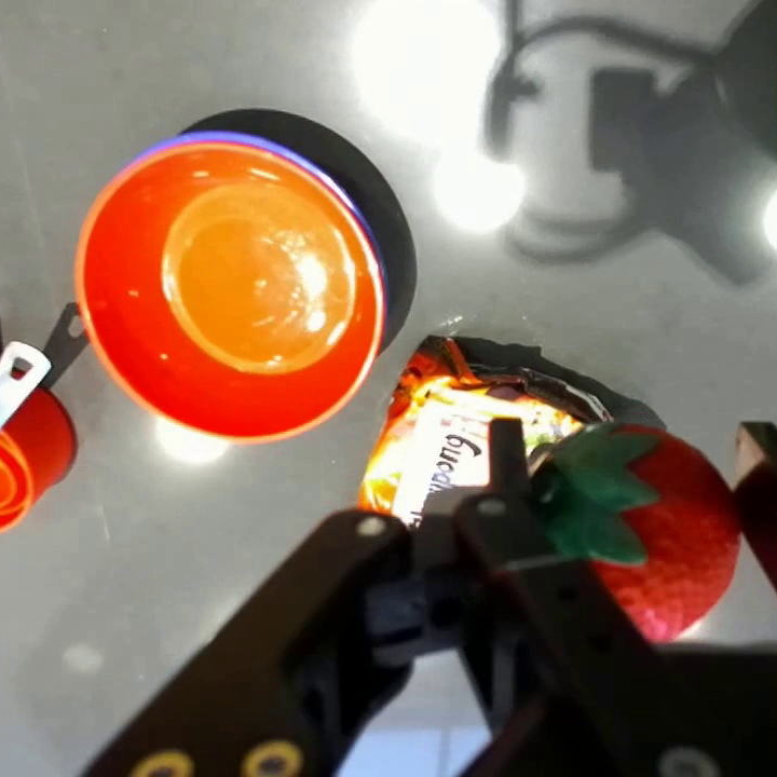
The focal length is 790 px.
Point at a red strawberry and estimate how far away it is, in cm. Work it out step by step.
Location: (635, 494)
Edge pixels: (567, 438), (722, 593)
Size in pixels = sqrt((722 - 567)**2 + (593 - 438)**2) = 219 px
Real size ~ 4.4 cm
Distance from the camera = focal length * real size / size in pixels = 790 * 4.4 / 219 = 15.9 cm
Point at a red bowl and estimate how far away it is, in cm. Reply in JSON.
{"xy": [231, 300], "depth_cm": 40.7}
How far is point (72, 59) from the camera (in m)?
0.372
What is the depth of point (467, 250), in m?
0.397
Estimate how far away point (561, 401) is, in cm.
39.2
